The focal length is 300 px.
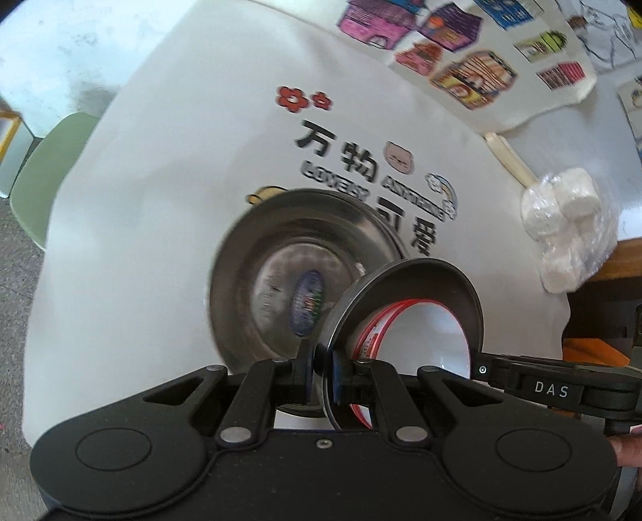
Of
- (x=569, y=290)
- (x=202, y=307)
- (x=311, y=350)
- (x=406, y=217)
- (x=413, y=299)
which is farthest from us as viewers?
(x=569, y=290)

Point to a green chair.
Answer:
(40, 176)

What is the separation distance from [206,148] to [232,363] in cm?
16.3

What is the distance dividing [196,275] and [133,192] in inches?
3.17

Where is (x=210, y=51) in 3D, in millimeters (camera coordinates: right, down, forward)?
(-108, -214, 210)

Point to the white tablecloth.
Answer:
(161, 200)

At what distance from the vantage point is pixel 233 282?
0.620 ft

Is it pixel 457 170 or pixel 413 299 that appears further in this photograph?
pixel 457 170

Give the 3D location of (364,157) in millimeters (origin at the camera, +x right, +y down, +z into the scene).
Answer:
(39, -116, 274)

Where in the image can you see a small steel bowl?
(450, 281)

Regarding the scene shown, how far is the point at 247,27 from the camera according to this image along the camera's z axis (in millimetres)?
226

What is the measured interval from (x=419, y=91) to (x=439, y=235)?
0.639 ft

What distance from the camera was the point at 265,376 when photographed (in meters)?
0.090

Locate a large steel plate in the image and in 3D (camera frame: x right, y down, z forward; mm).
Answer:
[289,261], at (-26, -11, 222)

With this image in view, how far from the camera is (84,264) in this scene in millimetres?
164

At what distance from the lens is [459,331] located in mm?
174

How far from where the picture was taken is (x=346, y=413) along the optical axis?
0.457ft

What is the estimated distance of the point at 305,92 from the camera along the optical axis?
0.251 m

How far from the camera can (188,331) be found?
19.7cm

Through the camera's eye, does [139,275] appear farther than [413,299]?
Yes

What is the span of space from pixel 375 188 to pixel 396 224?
0.133 ft
